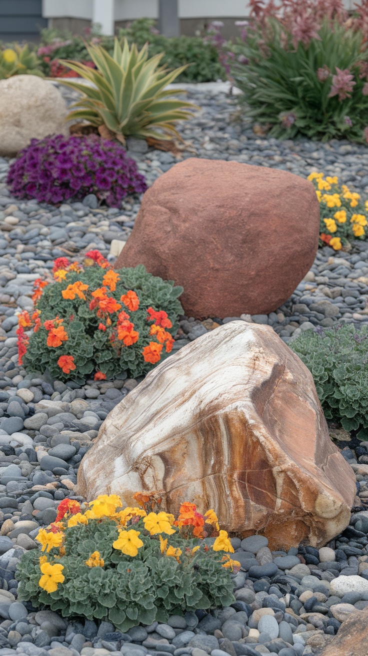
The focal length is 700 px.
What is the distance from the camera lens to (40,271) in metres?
5.41

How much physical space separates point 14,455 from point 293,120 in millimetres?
6107

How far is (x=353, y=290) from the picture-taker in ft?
17.0

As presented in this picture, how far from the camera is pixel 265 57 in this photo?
8.40 metres

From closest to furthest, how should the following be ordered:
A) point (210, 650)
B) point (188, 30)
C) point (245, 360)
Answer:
point (210, 650) → point (245, 360) → point (188, 30)

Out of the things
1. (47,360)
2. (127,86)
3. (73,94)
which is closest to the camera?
(47,360)

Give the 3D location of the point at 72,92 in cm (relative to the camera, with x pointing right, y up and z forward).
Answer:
(-153, 323, 955)

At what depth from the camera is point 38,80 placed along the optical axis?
759cm

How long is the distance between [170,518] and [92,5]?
1395cm

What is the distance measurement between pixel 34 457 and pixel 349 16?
1026 centimetres

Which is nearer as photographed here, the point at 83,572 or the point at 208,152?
the point at 83,572

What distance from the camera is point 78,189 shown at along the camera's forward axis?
6500mm

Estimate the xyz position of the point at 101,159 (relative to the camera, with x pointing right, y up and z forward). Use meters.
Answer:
(-0.77, 1.58, 6.52)

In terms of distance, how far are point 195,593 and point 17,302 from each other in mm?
3180

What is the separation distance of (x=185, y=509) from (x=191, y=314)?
7.71 ft

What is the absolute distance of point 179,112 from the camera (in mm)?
7898

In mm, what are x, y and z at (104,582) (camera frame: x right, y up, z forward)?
(-241, -776, 2119)

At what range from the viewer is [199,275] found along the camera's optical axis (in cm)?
444

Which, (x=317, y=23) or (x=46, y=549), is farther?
(x=317, y=23)

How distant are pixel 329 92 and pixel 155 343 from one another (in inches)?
206

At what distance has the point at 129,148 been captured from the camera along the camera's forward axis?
7691mm

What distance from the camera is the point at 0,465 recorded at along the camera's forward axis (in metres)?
3.08

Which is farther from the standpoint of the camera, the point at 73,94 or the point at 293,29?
the point at 73,94
